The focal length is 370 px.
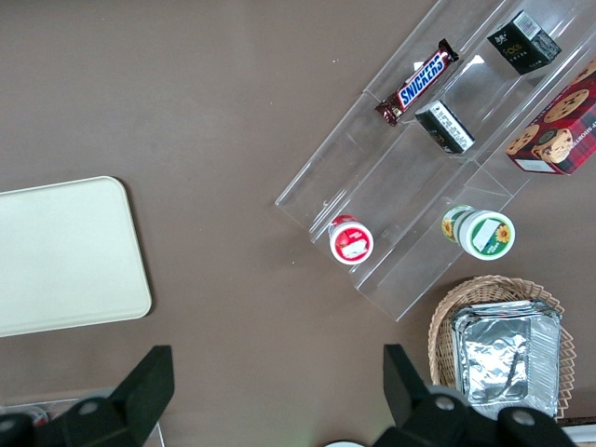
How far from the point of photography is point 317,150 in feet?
1.929

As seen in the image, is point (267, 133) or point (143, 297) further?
point (143, 297)

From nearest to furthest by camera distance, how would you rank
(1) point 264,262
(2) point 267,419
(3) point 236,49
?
(3) point 236,49 < (1) point 264,262 < (2) point 267,419

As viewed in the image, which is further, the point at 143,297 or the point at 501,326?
the point at 143,297

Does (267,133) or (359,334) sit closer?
(267,133)

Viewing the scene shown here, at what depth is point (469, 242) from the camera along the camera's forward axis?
15.55 inches

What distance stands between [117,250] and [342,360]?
0.430 m

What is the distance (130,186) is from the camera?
0.604 m

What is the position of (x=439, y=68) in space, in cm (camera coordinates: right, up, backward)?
(17.1, 19.3, -47.0)

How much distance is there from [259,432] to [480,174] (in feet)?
1.940

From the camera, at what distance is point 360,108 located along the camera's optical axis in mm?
571

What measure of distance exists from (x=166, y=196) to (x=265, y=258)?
19.2 centimetres

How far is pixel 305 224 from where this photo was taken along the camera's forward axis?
61.0 centimetres

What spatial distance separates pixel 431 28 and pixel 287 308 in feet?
1.625

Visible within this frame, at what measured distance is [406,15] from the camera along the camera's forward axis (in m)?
0.550

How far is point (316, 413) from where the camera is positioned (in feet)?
2.212

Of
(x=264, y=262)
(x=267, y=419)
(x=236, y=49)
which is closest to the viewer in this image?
(x=236, y=49)

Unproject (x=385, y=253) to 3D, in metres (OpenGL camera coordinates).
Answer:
(0.130, -0.053, -0.589)

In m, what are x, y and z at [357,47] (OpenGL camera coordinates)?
(0.080, 0.261, -0.559)

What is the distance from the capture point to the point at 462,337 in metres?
0.568

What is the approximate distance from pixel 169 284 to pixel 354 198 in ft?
1.131

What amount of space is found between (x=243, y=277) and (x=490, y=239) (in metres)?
0.389

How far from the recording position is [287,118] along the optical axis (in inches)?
22.83
